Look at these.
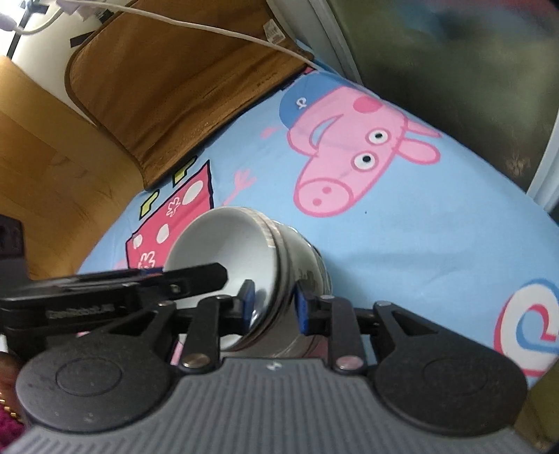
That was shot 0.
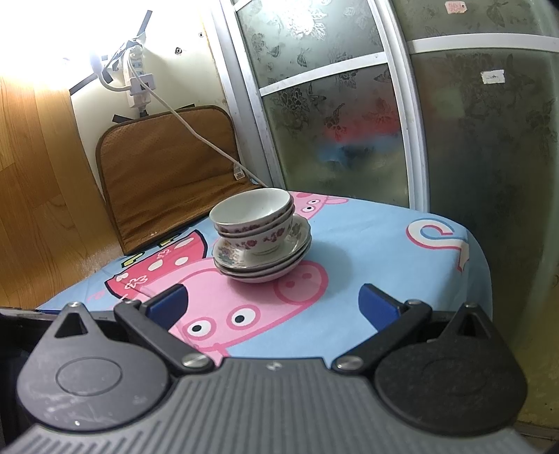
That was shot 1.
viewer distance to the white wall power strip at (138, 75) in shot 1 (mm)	445
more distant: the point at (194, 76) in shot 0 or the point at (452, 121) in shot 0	point at (194, 76) in shot 0
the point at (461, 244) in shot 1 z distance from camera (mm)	260
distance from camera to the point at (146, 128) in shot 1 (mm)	532
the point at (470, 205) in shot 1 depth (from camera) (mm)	341
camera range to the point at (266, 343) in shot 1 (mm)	205
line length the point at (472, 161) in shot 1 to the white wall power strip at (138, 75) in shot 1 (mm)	658
